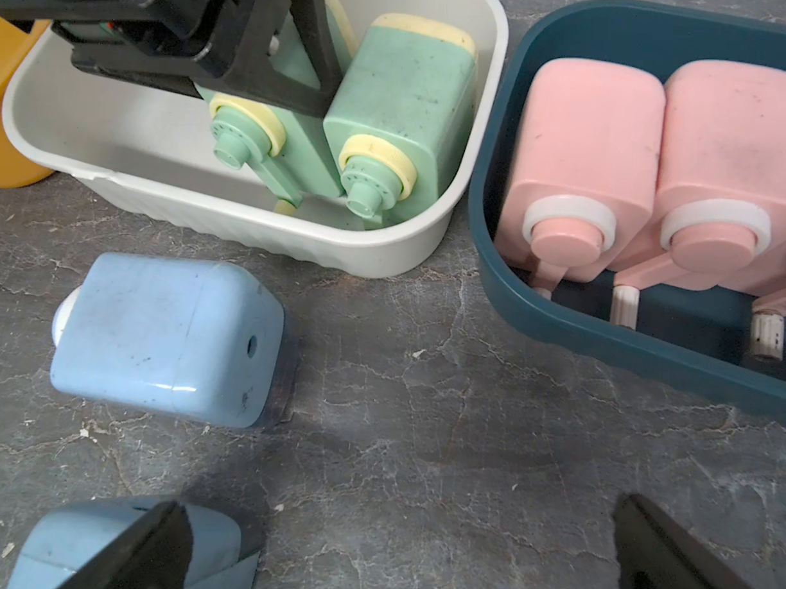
[request] How far away along the pointing direction is the white bin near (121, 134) from the gripper fingertips, in cm?
[reply] 23.8 cm
[request] How do I reposition the tool tip sideways and up or down so it's aimed at the dark blue tray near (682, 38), in cm?
[reply] 14.2 cm to the right, 9.7 cm up
[request] What is the lateral distance, with direction, from the gripper tips to the white bin, in cm?
[reply] 18.8 cm to the left
[request] How far in front of the tool tip does the dark blue tray sit along the gripper's axis, ignoring sideways offset, in cm?
[reply] 18.6 cm
